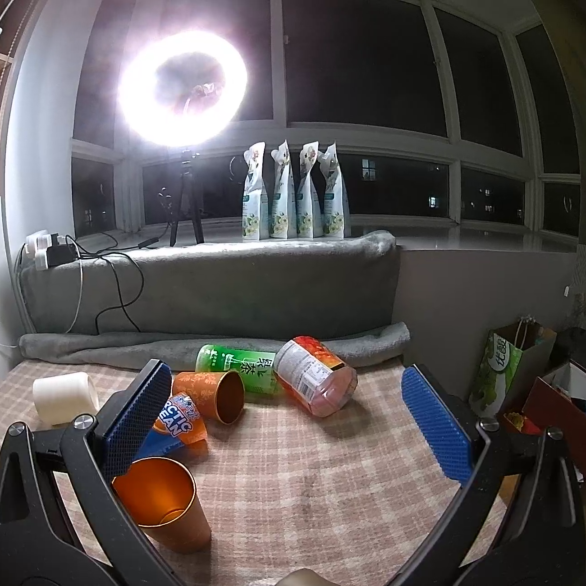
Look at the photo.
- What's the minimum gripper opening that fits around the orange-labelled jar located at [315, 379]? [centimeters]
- 8 cm
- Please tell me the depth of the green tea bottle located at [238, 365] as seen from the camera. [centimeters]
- 38 cm
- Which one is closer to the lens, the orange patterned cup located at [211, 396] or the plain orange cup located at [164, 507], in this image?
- the plain orange cup
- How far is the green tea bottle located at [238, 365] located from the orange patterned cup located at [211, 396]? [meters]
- 0.08 m
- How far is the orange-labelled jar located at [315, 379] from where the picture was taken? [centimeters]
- 32 cm
